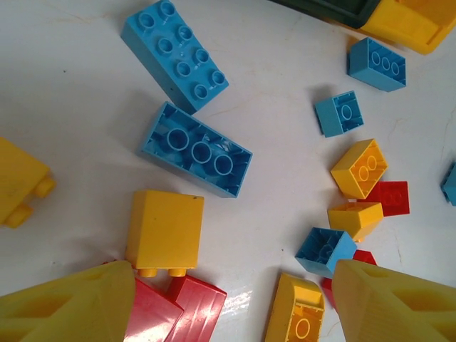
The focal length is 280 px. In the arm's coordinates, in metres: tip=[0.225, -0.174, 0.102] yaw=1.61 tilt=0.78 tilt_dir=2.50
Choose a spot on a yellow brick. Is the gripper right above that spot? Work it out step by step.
Yellow brick: at (164, 231)
Spot straight below the gripper: (173, 252)
Gap right in the image ≈ -0.005 m
Gap up in the image ≈ 0.011 m
Image right, in the arm's axes = (cos(yaw), sin(yaw)) = (cos(1.61), sin(1.61)) = (-0.039, 0.999)
Image up, in the arm's axes = (-sin(yaw), cos(yaw)) = (-0.999, -0.039)
Move = gap right × image right + gap up × image up = -0.005 × (-0.039, 0.999) + 0.011 × (-0.999, -0.039) = (-0.011, -0.005) m
Goal = tip + move = (0.225, -0.174) + (-0.011, -0.005) = (0.214, -0.179) m
Length of the move = √((-0.011)² + (-0.005)²) = 0.012 m
Lined up (within 0.02 m)? 0.012 < 0.02, so yes
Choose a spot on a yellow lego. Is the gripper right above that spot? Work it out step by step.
Yellow lego: at (303, 320)
Spot straight below the gripper: (173, 252)
Gap right in the image ≈ 0.099 m
Gap up in the image ≈ -0.057 m
Image right, in the arm's axes = (cos(yaw), sin(yaw)) = (cos(1.61), sin(1.61)) = (-0.039, 0.999)
Image up, in the arm's axes = (-sin(yaw), cos(yaw)) = (-0.999, -0.039)
Move = gap right × image right + gap up × image up = 0.099 × (-0.039, 0.999) + (-0.057) × (-0.999, -0.039) = (0.053, 0.101) m
Goal = tip + move = (0.225, -0.174) + (0.053, 0.101) = (0.278, -0.073) m
Length of the move = √(0.053² + 0.101²) = 0.114 m
Lined up (within 0.02 m)? 0.114 ≥ 0.02, so no
